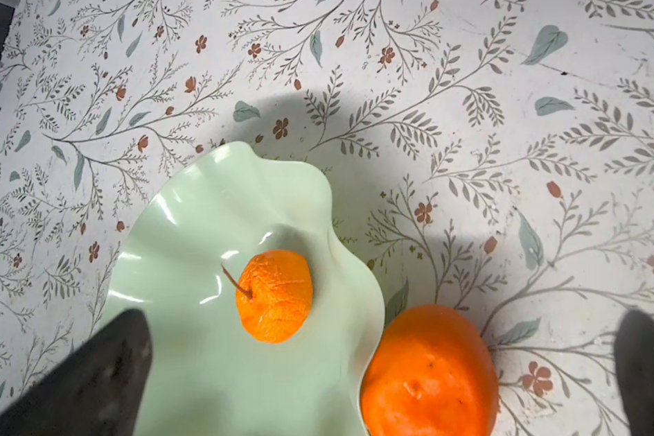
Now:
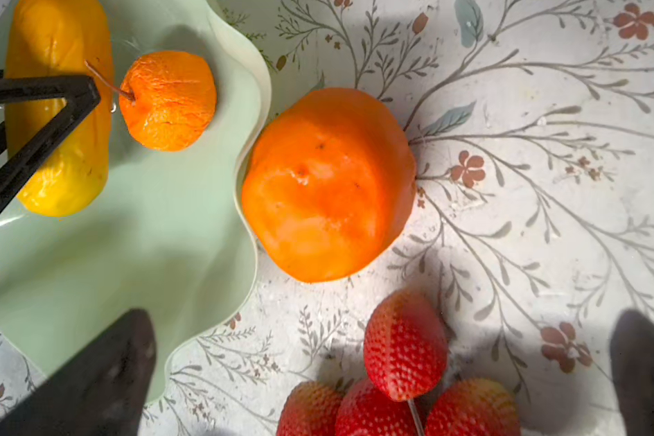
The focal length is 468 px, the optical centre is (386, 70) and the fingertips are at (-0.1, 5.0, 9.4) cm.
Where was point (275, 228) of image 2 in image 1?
out of view
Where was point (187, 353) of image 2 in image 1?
out of view
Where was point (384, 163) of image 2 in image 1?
[479, 382]
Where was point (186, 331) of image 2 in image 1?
out of view
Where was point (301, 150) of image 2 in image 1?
[414, 367]
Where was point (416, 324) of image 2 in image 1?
out of view
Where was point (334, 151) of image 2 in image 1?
[441, 370]
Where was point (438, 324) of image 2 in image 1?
out of view
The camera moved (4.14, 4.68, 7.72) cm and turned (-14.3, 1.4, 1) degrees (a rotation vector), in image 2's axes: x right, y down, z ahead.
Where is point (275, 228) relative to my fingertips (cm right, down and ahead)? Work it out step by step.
In image 1: out of view, so can't triangulate
Depth: about 17.4 cm
Right of the camera: about -4.1 cm
Down from the camera: about 5.5 cm
From the fingertips = (right, down, depth) - fingertips = (-4.1, 5.5, 17.4) - (-0.1, 5.0, 9.4) = (-4.0, 0.5, 8.0) cm
Between the fingers? no
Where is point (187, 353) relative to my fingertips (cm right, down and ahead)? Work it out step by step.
In image 1: out of view, so can't triangulate
Depth: about 27.8 cm
Right of the camera: about -11.8 cm
Down from the camera: about 15.8 cm
From the fingertips = (right, down, depth) - fingertips = (-11.8, 15.8, 27.8) - (-0.1, 5.0, 9.4) = (-11.7, 10.8, 18.4) cm
Between the fingers? no
